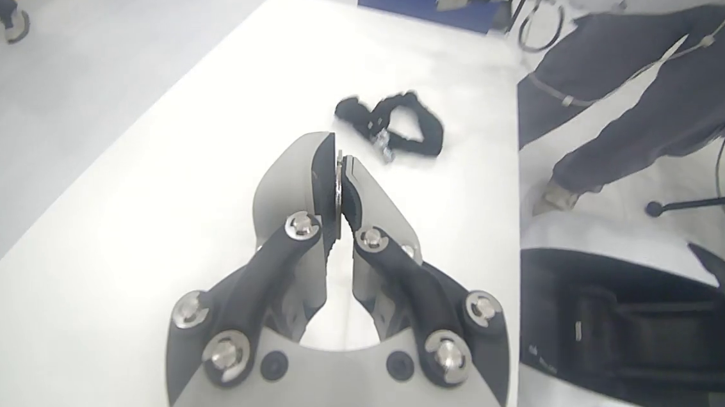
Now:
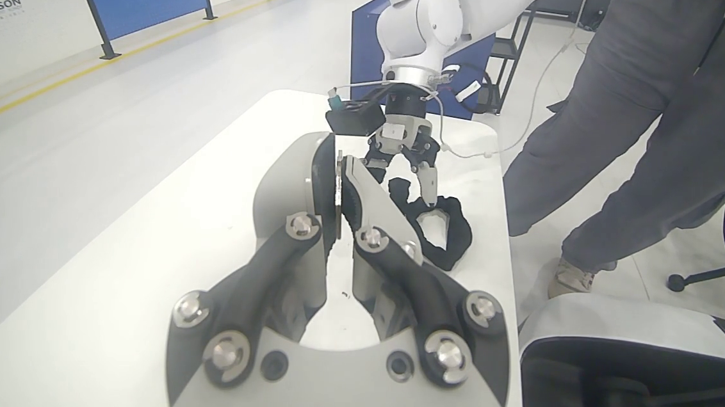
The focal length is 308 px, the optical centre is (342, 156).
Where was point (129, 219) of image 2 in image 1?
[139, 130]
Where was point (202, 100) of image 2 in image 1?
[190, 6]
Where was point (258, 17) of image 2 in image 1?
out of view
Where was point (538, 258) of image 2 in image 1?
[529, 178]
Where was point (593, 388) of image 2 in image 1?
[566, 292]
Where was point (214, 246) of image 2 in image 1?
[229, 157]
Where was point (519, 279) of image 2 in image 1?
hidden
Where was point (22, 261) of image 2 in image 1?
[26, 174]
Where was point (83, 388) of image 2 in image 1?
[119, 285]
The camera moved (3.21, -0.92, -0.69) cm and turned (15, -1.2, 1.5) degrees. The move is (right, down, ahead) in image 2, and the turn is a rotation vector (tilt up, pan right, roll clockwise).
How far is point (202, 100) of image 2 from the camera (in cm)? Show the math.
In image 1: (190, 6)
Lens distortion: small
Without the rotation = (190, 6) rotated by (-15, 1.2, -1.5) degrees = (208, 101)
Disparity in x = 208 - 202 = 6 px, too small to triangulate
Depth ≈ 216.7 cm
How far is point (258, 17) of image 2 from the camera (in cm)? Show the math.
In image 1: out of view, so can't triangulate
Depth ≈ 396.6 cm
